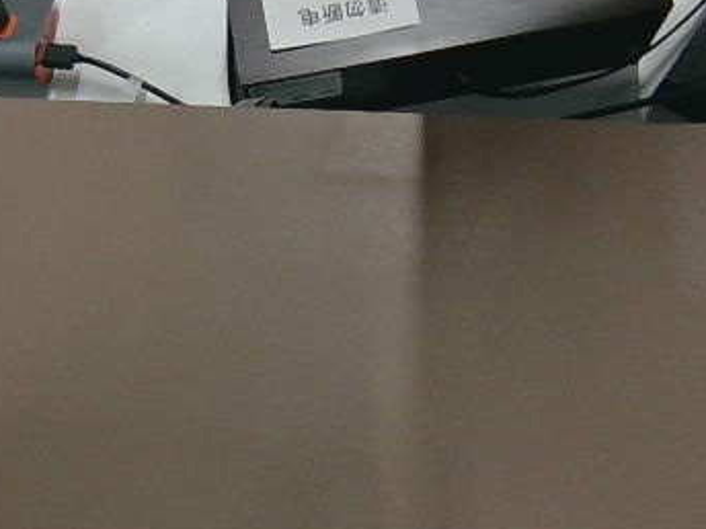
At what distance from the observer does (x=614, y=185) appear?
43.9 cm

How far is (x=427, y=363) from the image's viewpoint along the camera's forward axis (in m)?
0.421

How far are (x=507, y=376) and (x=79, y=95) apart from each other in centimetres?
30.7

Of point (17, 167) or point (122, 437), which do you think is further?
point (17, 167)

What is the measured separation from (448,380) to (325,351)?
55mm

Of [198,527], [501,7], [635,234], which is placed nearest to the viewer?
[198,527]

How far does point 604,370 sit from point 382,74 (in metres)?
0.194

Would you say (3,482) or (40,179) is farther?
(40,179)

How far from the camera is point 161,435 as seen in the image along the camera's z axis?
1.362 ft

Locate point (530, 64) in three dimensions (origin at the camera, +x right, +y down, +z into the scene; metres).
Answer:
(0.096, -0.109, 0.526)

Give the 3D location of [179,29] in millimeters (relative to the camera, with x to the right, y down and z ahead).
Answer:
(-106, -143, 571)

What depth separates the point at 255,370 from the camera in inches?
16.59

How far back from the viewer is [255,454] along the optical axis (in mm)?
413

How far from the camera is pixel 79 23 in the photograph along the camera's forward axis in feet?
1.878

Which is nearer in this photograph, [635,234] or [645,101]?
[635,234]

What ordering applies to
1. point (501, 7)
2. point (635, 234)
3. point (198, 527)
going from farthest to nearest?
point (501, 7)
point (635, 234)
point (198, 527)

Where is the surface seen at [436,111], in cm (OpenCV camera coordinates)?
(4.7, -8.7, 54.4)

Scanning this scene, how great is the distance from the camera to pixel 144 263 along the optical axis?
434mm

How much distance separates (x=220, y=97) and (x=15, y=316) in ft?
0.642

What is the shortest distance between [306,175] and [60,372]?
0.145 meters

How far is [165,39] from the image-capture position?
570mm

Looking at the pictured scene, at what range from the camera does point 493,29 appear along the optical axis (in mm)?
495

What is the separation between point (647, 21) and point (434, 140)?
0.149m
